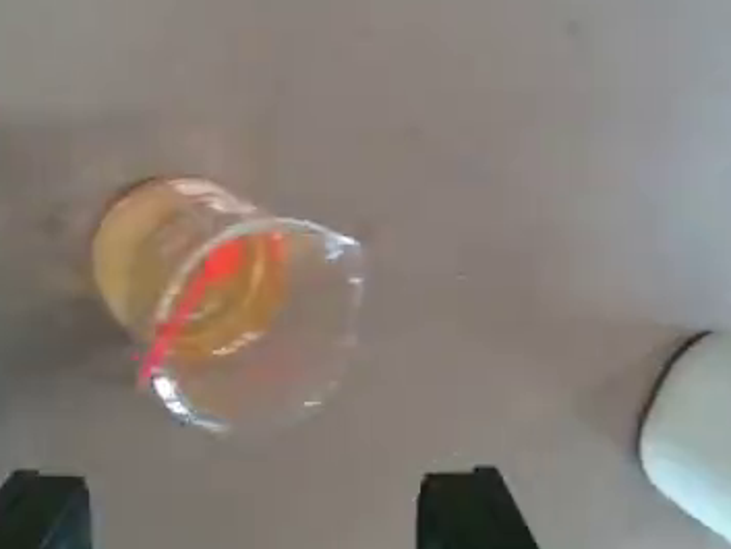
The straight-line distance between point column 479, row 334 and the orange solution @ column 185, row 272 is 9.5 in.
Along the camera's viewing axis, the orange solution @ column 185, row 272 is 9.7 in out.
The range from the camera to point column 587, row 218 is 18.5 in.
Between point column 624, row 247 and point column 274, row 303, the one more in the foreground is point column 274, row 303.
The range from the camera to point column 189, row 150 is 13.1 in.
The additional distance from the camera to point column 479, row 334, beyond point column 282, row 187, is 3.7 in.
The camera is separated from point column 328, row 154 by 14.5 in.
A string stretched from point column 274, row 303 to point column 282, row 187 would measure 2.5 in.
